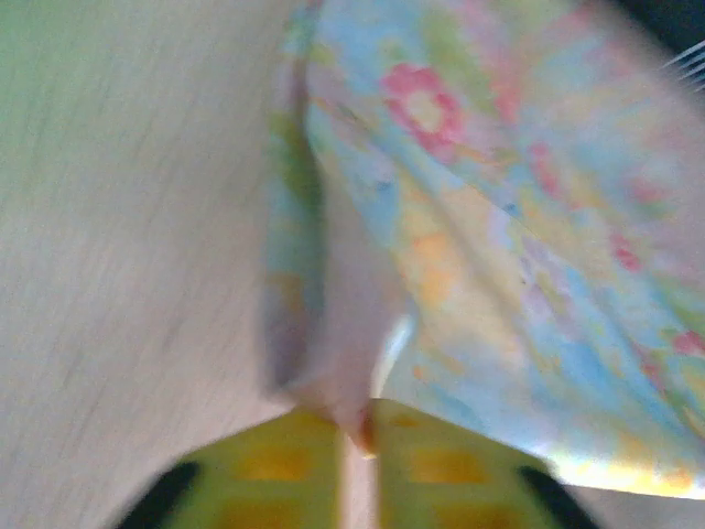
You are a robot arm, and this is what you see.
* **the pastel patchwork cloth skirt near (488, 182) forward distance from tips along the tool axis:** 22.5 cm
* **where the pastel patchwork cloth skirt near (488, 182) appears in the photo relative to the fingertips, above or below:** above
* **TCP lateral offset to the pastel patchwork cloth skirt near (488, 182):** right by 8.9 cm
